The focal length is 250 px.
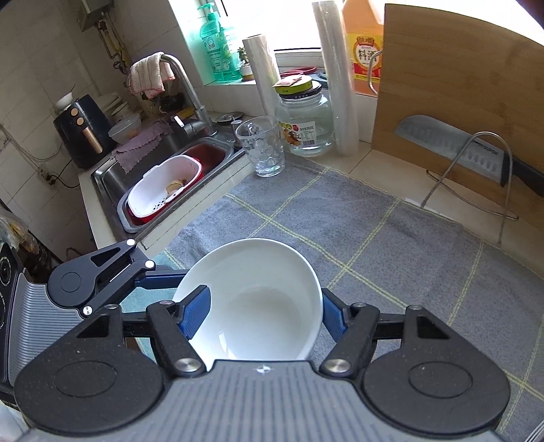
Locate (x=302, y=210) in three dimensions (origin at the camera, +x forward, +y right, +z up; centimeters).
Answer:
(39.9, 6.3, 3.7)

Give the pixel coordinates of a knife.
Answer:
(476, 153)

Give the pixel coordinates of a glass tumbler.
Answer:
[261, 146]

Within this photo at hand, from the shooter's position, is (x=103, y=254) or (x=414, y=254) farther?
(x=414, y=254)

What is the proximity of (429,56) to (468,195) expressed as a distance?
23.0 centimetres

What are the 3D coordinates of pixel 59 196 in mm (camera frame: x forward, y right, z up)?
(1382, -1472, 273)

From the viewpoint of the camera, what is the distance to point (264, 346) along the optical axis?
148 mm

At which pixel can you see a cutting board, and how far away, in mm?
[459, 91], 221 mm

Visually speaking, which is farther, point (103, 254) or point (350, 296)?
point (350, 296)

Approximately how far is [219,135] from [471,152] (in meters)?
0.63

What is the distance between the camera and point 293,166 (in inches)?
18.86

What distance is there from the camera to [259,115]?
0.67 m

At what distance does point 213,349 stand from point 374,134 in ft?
1.22

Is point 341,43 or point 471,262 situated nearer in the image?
point 471,262

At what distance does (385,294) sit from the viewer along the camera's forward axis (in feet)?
0.90

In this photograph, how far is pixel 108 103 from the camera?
108.1cm

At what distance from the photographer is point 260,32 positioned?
59.6 centimetres

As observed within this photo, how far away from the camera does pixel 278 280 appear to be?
161 mm

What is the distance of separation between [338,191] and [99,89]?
6.063ft

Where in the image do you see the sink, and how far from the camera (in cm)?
(163,176), 66.7 cm

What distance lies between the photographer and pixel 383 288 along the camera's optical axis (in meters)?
0.28
